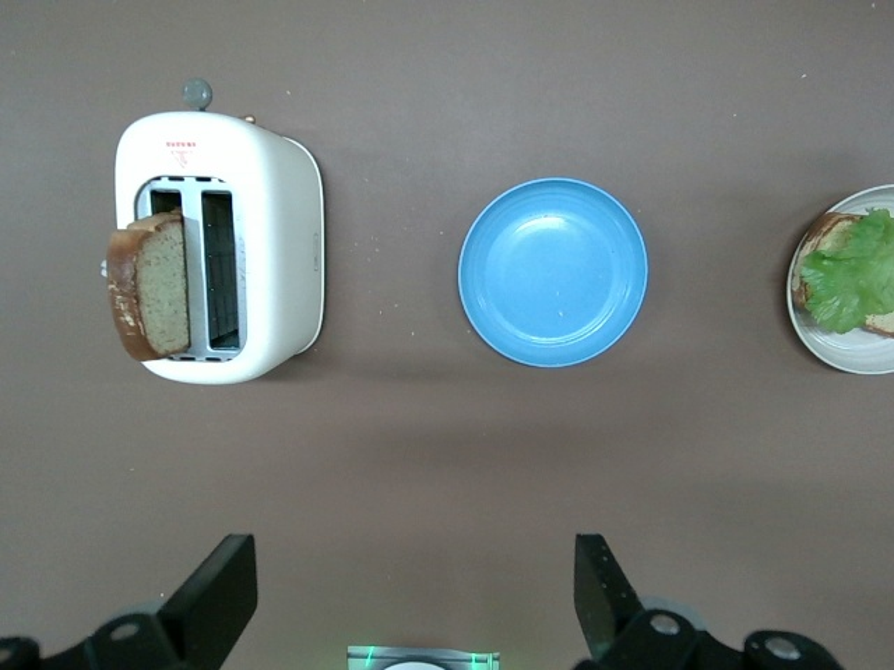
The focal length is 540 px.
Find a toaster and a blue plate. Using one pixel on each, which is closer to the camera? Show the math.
Toaster: at (273, 250), depth ~ 44.3 cm
Blue plate: at (555, 272), depth ~ 58.6 cm
Comparison: 44.3 < 58.6
Answer: toaster
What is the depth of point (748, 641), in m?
0.099
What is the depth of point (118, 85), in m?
0.567
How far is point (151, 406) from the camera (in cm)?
63.6
